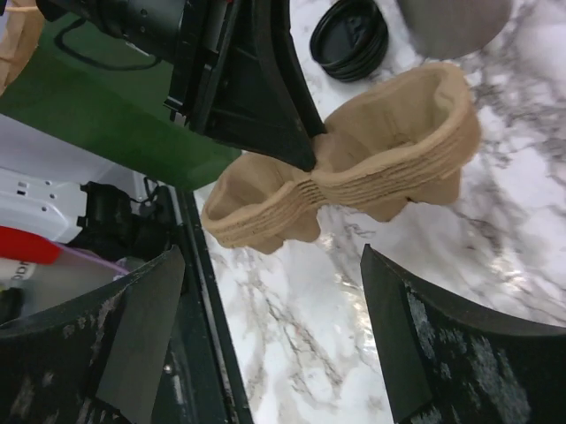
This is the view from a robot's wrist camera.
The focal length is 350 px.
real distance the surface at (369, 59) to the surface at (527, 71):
0.160 m.
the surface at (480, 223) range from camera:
0.315 m.
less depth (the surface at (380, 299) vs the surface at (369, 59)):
The surface at (380, 299).
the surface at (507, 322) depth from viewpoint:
0.072 m.
